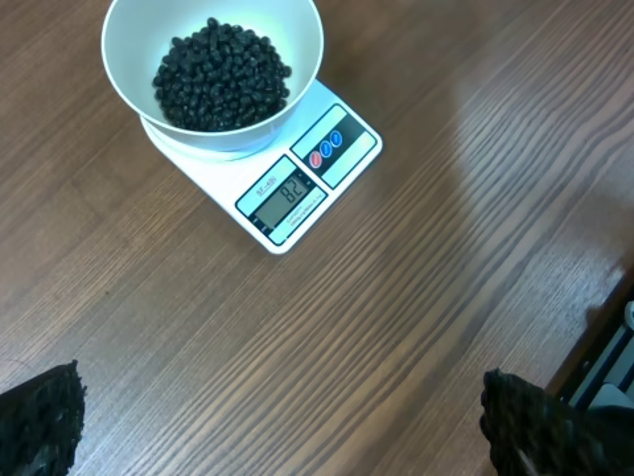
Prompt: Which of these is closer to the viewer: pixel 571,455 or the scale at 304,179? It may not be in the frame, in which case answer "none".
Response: pixel 571,455

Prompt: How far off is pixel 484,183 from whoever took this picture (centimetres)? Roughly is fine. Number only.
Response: 43

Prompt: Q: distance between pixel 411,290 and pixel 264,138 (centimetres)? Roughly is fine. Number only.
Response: 19

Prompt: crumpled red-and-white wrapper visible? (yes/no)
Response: No

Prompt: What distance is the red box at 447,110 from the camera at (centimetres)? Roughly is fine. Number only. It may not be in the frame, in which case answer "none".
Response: none

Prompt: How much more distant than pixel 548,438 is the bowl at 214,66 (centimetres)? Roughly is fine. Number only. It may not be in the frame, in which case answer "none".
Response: 29

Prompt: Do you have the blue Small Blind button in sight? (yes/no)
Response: No

